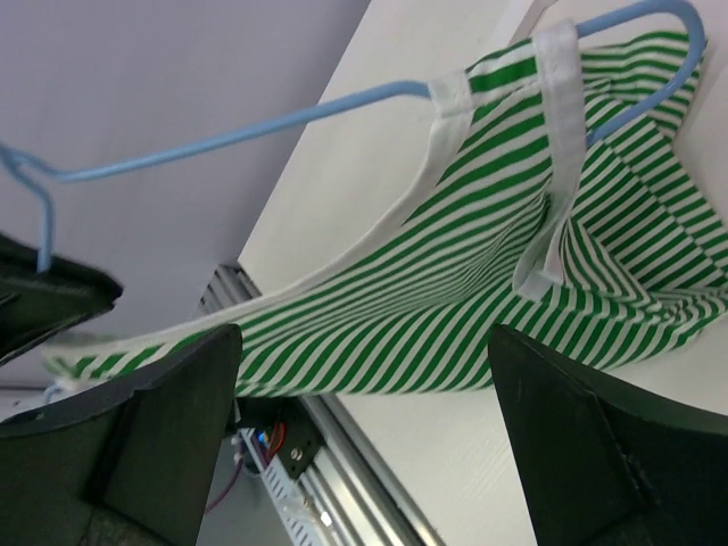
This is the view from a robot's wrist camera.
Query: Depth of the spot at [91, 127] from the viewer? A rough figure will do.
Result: 0.59 m
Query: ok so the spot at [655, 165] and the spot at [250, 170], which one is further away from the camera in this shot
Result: the spot at [250, 170]
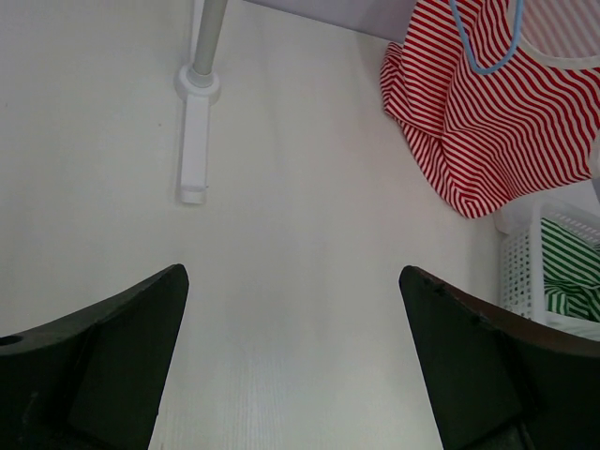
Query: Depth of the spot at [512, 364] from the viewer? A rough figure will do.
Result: 0.07 m
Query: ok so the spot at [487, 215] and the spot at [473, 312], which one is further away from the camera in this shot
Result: the spot at [487, 215]
